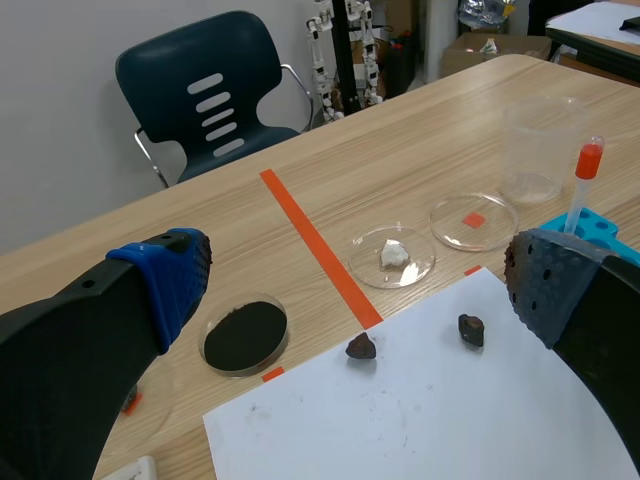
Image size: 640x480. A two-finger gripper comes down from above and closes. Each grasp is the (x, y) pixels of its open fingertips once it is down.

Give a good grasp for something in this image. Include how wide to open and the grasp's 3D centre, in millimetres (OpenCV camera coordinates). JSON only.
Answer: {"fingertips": [[446, 334], [494, 334]], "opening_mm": 39, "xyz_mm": [124, 74, 332]}

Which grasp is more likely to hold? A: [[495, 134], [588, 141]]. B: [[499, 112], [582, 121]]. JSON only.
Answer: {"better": "A", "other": "slips"}

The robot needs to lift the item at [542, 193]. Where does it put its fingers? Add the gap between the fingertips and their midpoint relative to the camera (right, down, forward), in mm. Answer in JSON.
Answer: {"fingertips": [[494, 134], [588, 140]], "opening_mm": 90, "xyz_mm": [230, -117, 415]}

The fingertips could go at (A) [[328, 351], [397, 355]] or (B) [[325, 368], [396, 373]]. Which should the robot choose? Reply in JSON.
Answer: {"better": "A", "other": "slips"}

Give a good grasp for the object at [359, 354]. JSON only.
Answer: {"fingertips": [[335, 355], [386, 344]]}

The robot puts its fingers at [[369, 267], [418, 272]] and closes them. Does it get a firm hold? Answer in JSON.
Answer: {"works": false, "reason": "slips"}

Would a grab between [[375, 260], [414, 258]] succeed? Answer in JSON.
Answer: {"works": true}

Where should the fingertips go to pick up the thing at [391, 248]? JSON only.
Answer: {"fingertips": [[371, 258], [418, 254]]}

